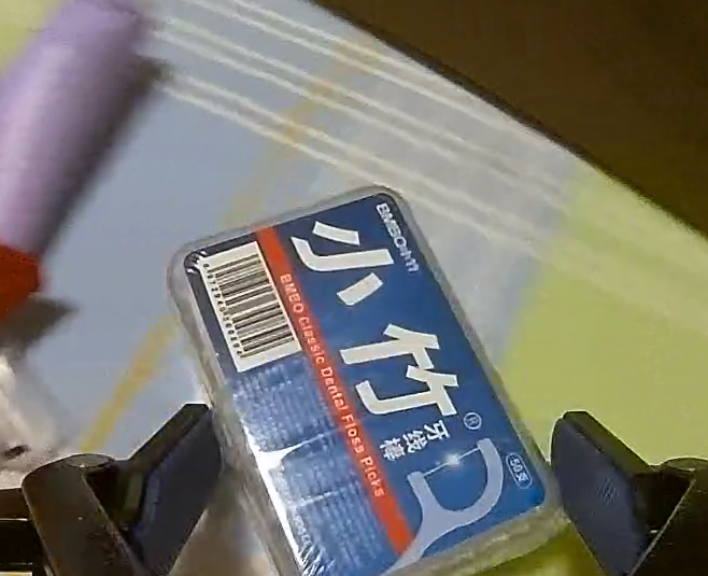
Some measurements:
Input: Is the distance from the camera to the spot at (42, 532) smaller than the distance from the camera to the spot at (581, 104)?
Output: Yes.
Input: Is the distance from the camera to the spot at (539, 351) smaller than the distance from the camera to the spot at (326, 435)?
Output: No.
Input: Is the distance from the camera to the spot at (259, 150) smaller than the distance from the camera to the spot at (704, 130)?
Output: No.
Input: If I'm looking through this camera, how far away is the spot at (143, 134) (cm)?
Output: ~21.0 cm.
